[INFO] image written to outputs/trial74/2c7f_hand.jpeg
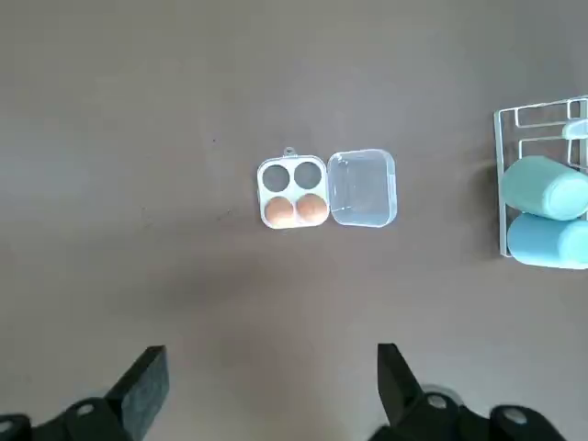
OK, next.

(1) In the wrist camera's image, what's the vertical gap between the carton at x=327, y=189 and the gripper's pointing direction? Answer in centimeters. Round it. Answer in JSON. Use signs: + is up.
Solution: {"up_cm": 6}
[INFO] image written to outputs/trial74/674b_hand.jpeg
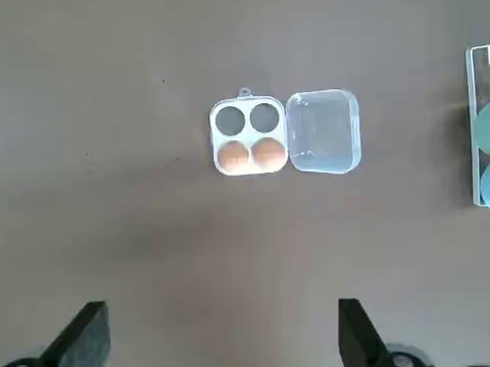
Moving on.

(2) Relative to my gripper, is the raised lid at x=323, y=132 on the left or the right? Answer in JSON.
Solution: {"value": "right"}
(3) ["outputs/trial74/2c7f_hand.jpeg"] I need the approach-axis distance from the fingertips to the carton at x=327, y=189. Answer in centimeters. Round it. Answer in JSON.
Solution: {"value_cm": 38}
